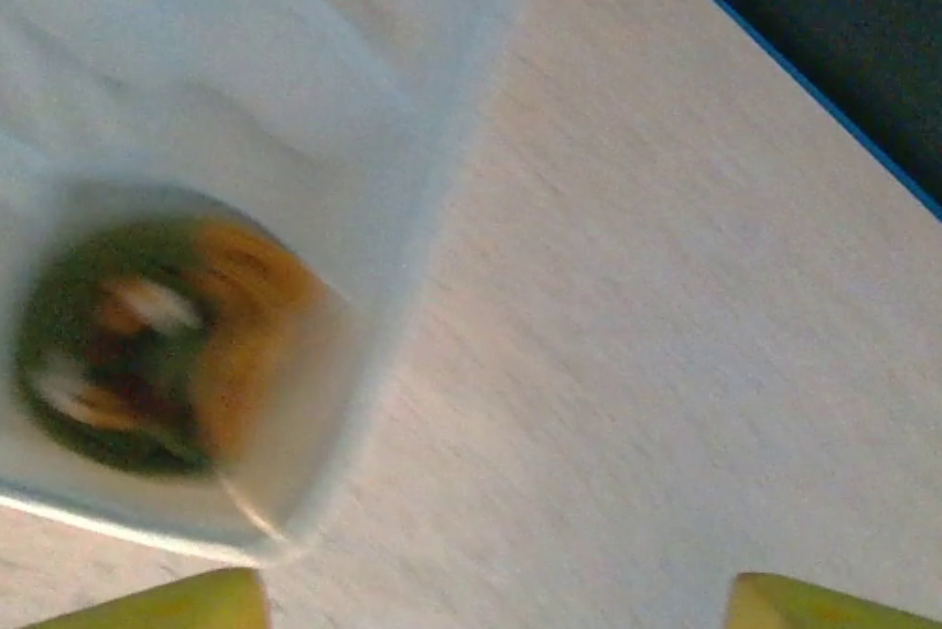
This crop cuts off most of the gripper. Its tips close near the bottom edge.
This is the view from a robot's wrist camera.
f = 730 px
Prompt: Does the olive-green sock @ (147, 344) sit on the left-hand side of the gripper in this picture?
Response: yes

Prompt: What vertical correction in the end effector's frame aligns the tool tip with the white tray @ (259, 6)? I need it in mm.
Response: 61 mm up

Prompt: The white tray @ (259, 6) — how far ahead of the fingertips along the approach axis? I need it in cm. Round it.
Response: 25 cm

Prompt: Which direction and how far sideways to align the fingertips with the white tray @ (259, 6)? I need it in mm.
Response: 95 mm to the left

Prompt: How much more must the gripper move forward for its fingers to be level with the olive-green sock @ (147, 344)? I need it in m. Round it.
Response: 0.08 m

